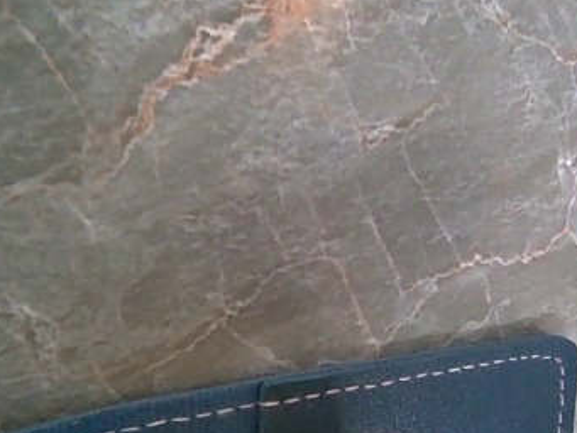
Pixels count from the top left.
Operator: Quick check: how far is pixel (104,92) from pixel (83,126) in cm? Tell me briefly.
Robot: Roughly 0.4 centimetres in a straight line.
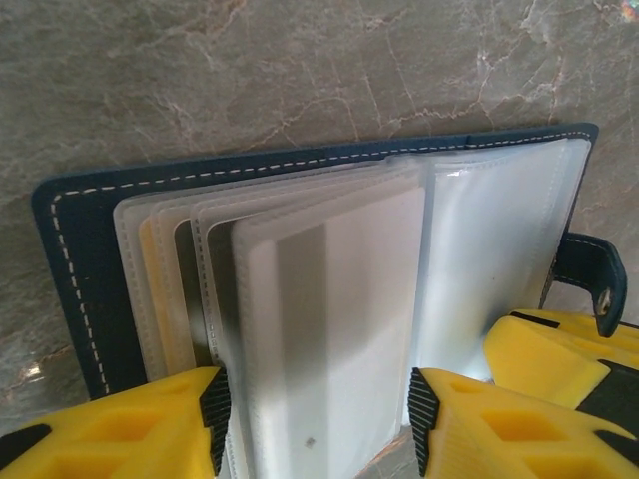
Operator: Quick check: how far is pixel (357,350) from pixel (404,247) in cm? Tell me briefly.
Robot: Roughly 3.1 centimetres in a straight line.
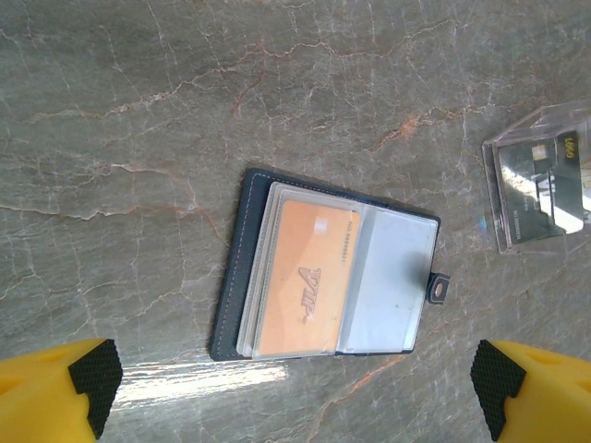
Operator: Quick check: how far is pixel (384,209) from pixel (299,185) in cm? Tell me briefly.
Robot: Roughly 6.4 centimetres in a straight line.
